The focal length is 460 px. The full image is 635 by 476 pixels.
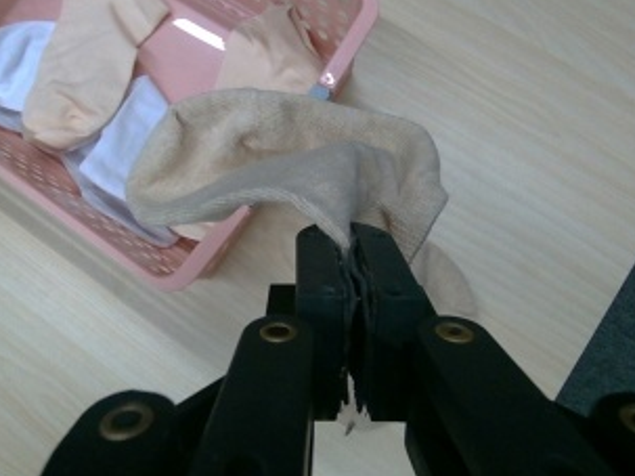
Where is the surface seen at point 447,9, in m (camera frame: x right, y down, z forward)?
(0.099, -0.175, 0.348)

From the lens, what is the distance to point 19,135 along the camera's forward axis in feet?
1.133

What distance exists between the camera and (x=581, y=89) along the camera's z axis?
0.336m

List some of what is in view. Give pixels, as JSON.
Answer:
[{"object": "beige sock", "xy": [277, 164]}]

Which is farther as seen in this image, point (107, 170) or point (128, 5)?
point (128, 5)

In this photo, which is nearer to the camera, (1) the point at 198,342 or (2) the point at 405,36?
(1) the point at 198,342

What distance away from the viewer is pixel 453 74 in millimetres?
341

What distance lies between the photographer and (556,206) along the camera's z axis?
0.324 metres

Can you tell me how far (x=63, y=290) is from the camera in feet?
1.076

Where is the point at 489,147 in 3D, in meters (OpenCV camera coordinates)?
(0.124, -0.065, 0.332)

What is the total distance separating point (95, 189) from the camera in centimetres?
30.9

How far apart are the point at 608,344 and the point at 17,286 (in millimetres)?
1034

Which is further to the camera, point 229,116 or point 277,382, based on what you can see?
point 229,116

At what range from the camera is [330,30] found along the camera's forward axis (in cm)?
31.5

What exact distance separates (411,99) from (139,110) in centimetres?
19.9

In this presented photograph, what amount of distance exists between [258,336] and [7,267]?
344 mm

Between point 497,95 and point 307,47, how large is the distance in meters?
0.144

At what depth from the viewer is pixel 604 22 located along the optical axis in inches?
13.48
